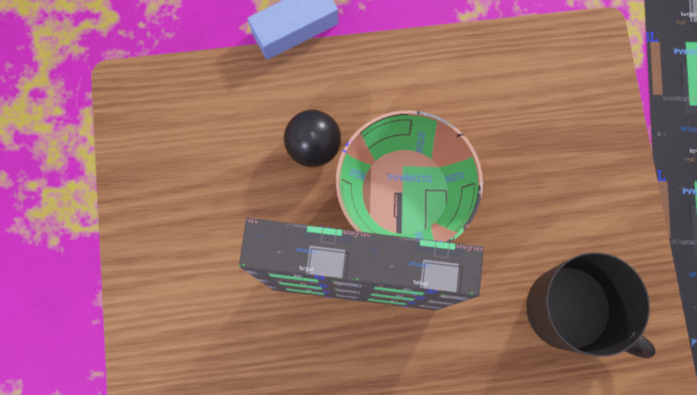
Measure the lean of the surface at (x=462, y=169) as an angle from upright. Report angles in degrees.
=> ~26°
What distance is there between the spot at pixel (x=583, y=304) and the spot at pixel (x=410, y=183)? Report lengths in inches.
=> ~8.1 inches
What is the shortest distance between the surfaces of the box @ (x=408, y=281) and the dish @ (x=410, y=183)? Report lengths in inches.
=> ~0.5 inches
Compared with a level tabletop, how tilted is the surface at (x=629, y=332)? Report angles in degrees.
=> ~88°
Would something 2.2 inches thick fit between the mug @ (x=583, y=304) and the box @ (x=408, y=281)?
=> Yes
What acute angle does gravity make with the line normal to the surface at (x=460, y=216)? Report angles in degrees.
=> ~67°
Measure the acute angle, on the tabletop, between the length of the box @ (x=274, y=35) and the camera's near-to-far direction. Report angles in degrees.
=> ~60°
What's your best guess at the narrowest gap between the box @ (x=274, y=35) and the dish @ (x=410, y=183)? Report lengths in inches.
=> ~4.9 inches
